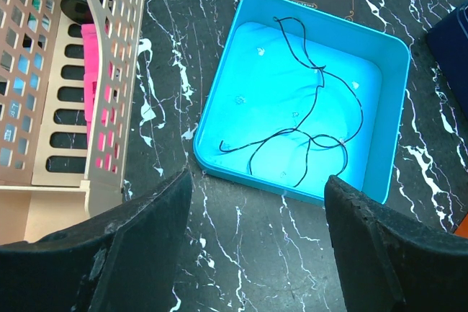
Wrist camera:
<question>Looking at the image, how far left or right of the fingertips is the peach plastic lattice basket at 24,200, in centimeters? Reply in plain English.</question>
<answer>The left-right offset of the peach plastic lattice basket at 24,200 with respect to the end effector is 20.9 centimeters left.</answer>
<question>Depth reading at the peach plastic lattice basket at 24,200, in centimeters? Reply in plain English.</question>
<answer>From the lens, the peach plastic lattice basket at 24,200 is about 27.7 centimeters away.</answer>
